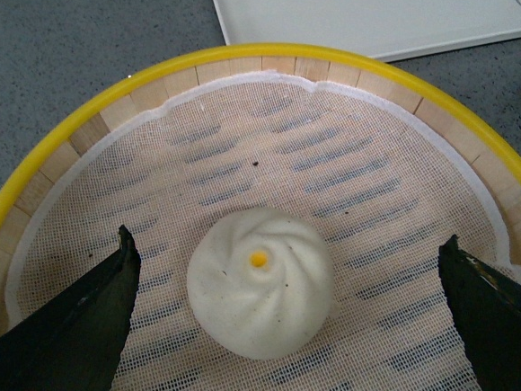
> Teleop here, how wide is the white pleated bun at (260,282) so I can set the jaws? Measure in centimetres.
5.5 cm
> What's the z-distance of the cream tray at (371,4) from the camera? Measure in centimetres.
The cream tray at (371,4) sits about 30.6 cm away.
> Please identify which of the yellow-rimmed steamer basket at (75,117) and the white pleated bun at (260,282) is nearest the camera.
The white pleated bun.
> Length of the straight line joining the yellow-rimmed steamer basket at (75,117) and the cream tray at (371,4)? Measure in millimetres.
~264 mm
